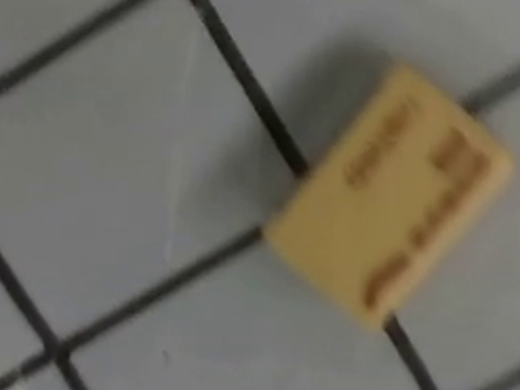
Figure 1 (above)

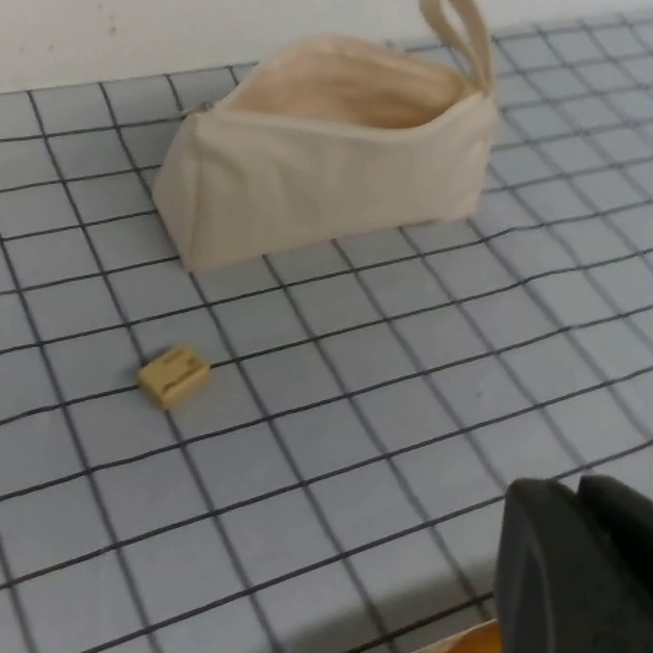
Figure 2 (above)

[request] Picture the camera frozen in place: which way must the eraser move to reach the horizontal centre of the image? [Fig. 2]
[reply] right
